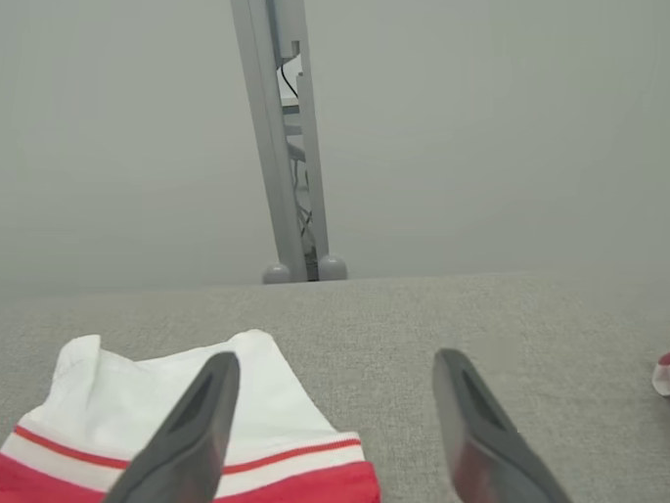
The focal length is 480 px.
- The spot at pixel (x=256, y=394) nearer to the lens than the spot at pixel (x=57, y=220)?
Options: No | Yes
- Yes
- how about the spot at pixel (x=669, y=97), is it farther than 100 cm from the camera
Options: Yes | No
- No
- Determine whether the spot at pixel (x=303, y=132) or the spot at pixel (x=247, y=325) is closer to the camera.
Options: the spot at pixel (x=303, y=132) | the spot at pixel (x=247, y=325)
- the spot at pixel (x=247, y=325)
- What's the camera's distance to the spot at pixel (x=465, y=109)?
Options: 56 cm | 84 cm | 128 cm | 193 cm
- 56 cm
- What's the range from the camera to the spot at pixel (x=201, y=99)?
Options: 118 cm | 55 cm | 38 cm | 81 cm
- 55 cm
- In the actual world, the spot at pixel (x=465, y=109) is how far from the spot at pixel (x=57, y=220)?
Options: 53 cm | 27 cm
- 53 cm
